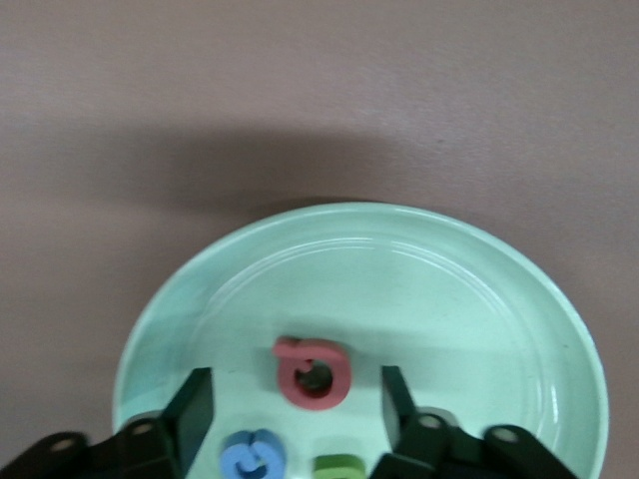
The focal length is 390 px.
[request] Which of the blue letter near (x=252, y=458) and the plate is at the front, depth-wise?
[reply] plate
[request] Please check if the red letter near (x=312, y=372)'s width goes beyond 2 centimetres. (yes/no)
[reply] yes
[request] What distance is the red letter near (x=312, y=372) from the camera at (cm)? Number only.
[reply] 17.3
